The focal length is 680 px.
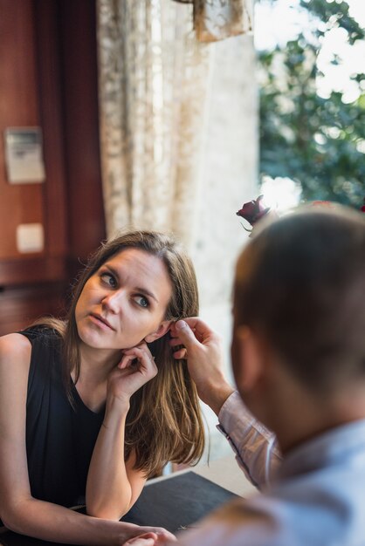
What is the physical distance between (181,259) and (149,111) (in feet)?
4.99

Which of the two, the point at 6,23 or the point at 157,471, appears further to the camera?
the point at 6,23

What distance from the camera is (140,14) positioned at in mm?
2887

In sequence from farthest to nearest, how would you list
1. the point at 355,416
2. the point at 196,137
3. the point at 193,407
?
the point at 196,137 → the point at 193,407 → the point at 355,416

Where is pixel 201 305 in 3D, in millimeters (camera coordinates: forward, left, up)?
(3254, -90, -156)

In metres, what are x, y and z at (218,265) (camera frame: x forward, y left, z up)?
(3.35, -0.18, 0.04)

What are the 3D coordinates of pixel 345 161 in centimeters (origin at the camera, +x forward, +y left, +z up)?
(299, -71, 49)

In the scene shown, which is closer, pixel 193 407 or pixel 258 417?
pixel 258 417

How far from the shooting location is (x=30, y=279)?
3482 millimetres

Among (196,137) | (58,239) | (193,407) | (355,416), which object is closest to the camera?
(355,416)

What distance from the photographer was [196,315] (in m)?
1.61

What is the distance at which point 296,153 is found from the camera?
3348 millimetres

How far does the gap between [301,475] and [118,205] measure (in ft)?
8.23

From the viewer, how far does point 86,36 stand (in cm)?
330

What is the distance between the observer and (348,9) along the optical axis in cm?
270

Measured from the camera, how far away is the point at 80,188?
3.48 metres

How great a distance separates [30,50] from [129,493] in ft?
8.53

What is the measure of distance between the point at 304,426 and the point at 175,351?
2.93 ft

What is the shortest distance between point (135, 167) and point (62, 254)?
2.74 feet

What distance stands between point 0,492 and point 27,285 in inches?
85.7

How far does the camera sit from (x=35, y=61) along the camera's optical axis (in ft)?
11.2

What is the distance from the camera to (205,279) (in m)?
3.29

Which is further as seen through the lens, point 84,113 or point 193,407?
point 84,113
